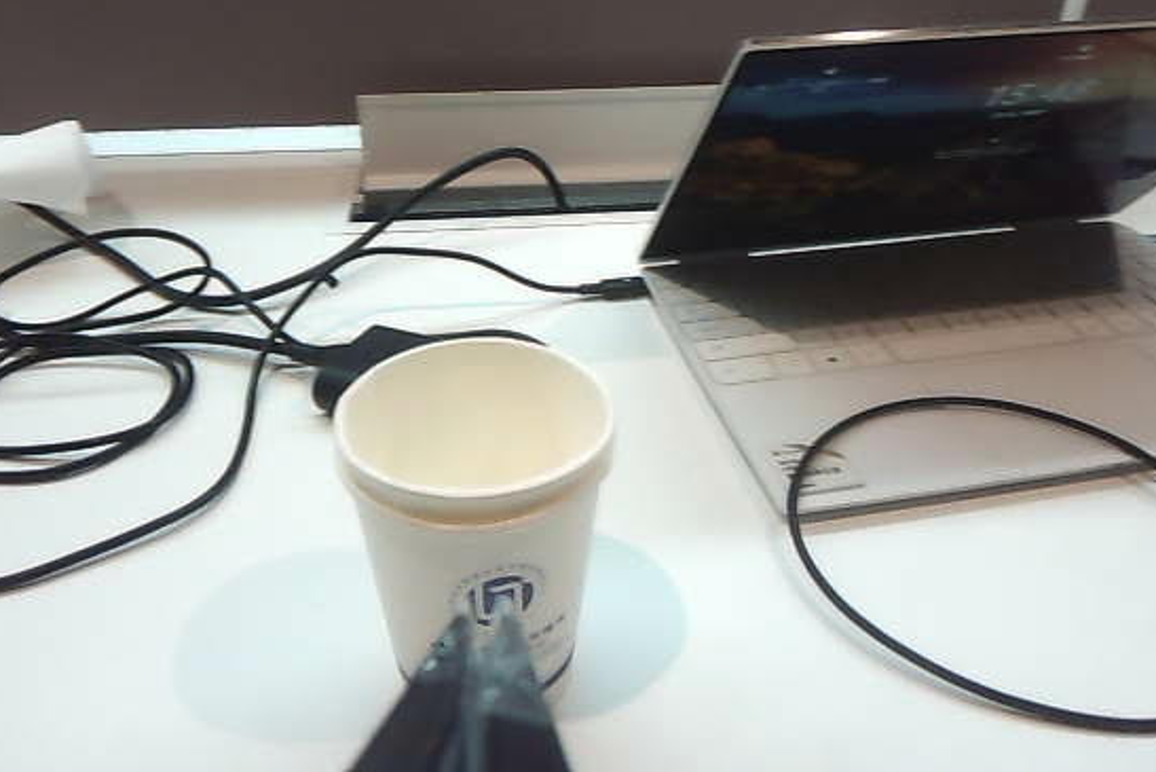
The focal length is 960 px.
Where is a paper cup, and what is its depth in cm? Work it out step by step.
Location: (474, 443)
Endpoints: (457, 610), (481, 338)
Size in the image = √((481 - 457)² + (610 - 338)²) = 273 px
Real size ≈ 7.7 cm
Distance from the camera = focal length × real size / size in the image = 960 × 7.7 / 273 = 27.1 cm
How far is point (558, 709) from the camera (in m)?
0.079
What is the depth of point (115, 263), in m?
0.544
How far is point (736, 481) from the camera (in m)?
0.374
